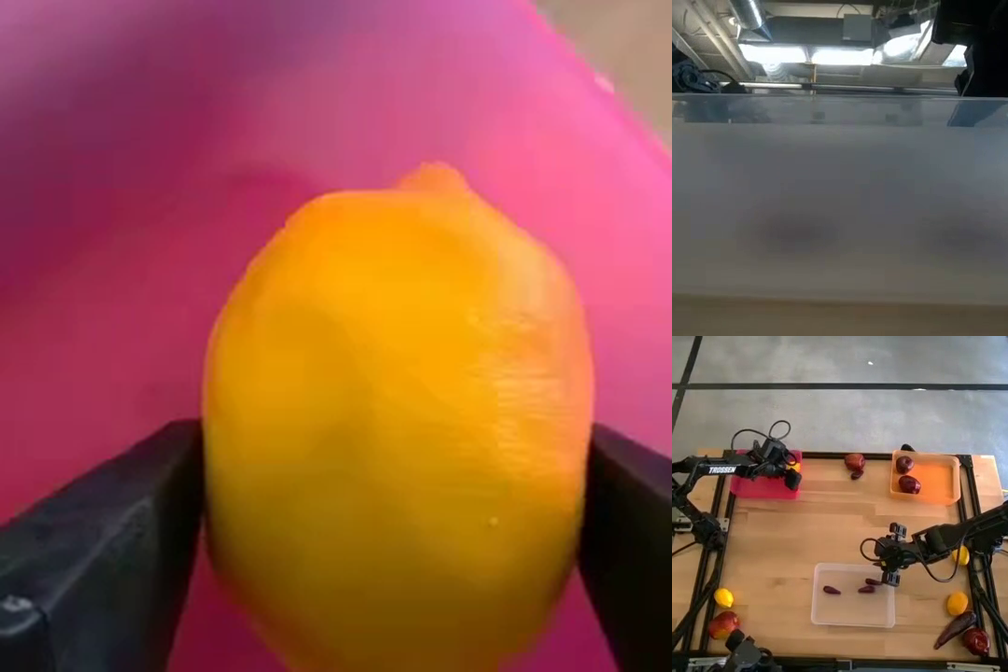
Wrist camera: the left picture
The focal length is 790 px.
pixel (436, 213) further from lens than pixel (138, 257)
Answer:
No.
Pixel (324, 525) — depth?
Answer:
Approx. 0.086 m.
So how far away from us is pixel (238, 590) in this picture?
Answer:
Approx. 0.096 m.
Please estimate how far pixel (129, 530) lies from the yellow-orange lemon located at (395, 436).
Answer:
Approx. 0.029 m.
